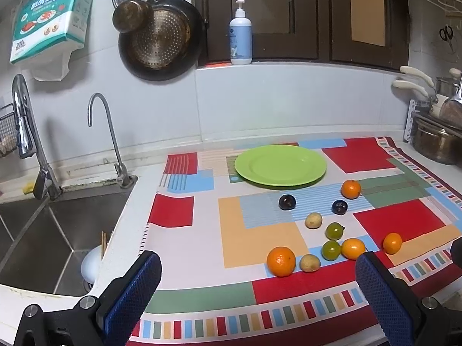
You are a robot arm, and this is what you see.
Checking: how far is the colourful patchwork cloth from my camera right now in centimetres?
25.8
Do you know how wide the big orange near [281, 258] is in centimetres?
3.8
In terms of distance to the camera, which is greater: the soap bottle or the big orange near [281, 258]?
soap bottle
